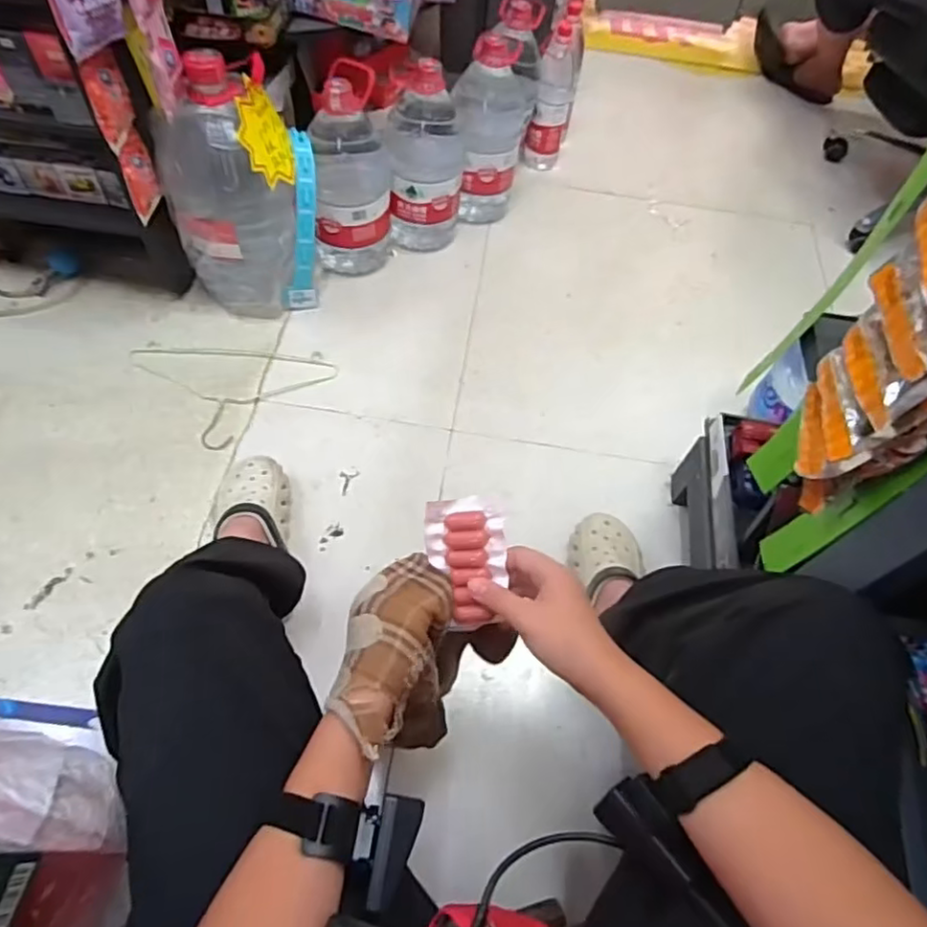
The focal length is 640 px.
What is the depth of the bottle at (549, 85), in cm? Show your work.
Endpoints: (568, 20), (537, 169)
Actual size ≈ 36.5 cm
Size in pixels = √((568 - 537)² + (169 - 20)²) = 152 px
Distance from the camera = focal length · actual size / size in pixels = 640 · 36.5 / 152 = 153.7 cm
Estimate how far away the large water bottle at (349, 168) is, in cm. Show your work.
Endpoints: (341, 58), (357, 277)
Actual size ≈ 43.6 cm
Size in pixels = √((357 - 341)² + (277 - 58)²) = 220 px
Distance from the camera = focal length · actual size / size in pixels = 640 · 43.6 / 220 = 126.8 cm
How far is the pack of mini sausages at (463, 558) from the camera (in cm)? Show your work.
Endpoints: (459, 499), (475, 629)
Actual size ≈ 11.0 cm
Size in pixels = √((475 - 459)² + (629 - 499)²) = 131 px
Distance from the camera = focal length · actual size / size in pixels = 640 · 11.0 / 131 = 53.7 cm
